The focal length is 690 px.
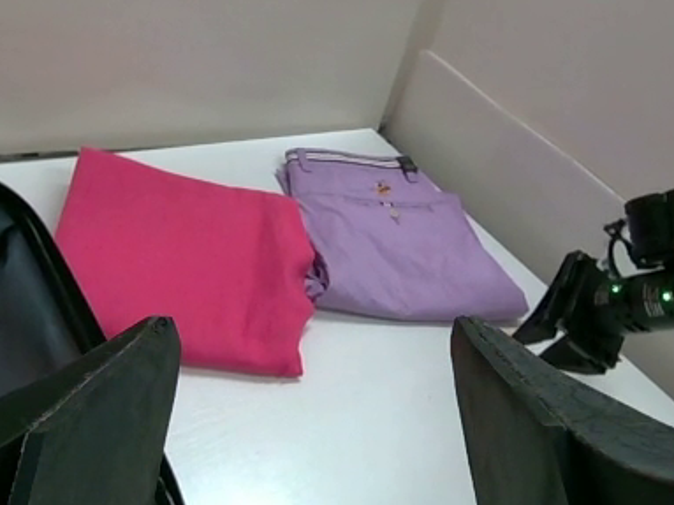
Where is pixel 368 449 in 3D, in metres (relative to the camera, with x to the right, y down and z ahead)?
(0.028, 0.177, 0.616)

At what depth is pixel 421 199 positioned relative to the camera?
941 millimetres

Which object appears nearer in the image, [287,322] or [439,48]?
[287,322]

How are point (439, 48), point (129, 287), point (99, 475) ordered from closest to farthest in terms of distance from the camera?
point (99, 475)
point (129, 287)
point (439, 48)

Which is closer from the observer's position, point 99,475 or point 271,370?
point 99,475

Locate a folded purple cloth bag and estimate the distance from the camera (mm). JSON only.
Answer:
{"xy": [396, 243], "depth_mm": 842}

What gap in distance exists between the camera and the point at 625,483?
0.201 feet

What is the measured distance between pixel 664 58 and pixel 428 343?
436 millimetres

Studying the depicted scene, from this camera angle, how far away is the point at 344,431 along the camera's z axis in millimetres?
623

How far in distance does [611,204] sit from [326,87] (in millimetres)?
434

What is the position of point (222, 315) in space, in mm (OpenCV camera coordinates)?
(-107, 60, 648)

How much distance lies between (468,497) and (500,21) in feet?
2.144

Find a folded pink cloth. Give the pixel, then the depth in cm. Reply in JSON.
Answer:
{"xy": [185, 261], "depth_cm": 68.0}

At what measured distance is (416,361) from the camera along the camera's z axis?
729mm

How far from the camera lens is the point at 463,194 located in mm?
1065

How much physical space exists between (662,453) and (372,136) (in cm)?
105.3

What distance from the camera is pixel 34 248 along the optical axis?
1.720ft

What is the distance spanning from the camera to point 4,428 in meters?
0.085

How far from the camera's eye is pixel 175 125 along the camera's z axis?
2.923 feet
